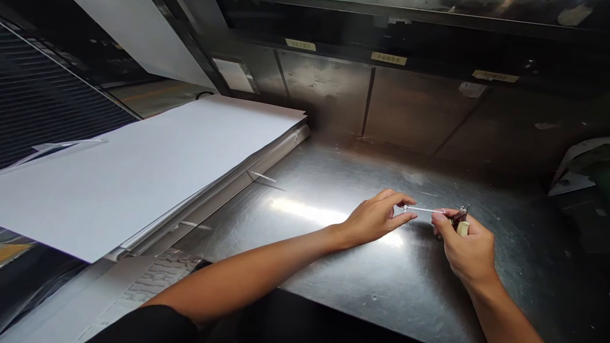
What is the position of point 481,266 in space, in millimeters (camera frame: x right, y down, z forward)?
(238, 179, 156)

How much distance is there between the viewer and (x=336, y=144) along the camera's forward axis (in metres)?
0.519

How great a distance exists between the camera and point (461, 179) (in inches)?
13.56

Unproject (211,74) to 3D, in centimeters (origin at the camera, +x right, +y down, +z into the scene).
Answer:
(-28.2, -41.6, 62.9)

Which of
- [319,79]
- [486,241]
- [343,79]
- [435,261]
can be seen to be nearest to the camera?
[486,241]

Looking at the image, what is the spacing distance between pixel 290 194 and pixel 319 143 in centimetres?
24.9

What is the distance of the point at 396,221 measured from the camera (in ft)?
0.774

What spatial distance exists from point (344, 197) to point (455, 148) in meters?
0.418

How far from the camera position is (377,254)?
0.925 feet

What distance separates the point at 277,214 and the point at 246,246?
0.085 m

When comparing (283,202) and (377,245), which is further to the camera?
(283,202)

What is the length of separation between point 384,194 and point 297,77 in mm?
467

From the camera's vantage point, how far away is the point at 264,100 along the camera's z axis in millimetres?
607

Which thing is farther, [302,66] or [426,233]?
[302,66]

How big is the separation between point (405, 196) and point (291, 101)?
1.692 ft

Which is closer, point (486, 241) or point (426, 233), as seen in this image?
point (486, 241)

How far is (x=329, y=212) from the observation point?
1.180ft

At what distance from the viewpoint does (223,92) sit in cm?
68.4

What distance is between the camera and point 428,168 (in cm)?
38.9

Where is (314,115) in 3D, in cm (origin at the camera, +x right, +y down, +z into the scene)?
(3.3, -24.9, 53.9)

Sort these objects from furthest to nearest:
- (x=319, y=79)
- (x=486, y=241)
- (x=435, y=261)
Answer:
(x=319, y=79), (x=435, y=261), (x=486, y=241)

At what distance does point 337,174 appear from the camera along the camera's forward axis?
0.432 meters

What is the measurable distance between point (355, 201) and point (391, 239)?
5.11 inches
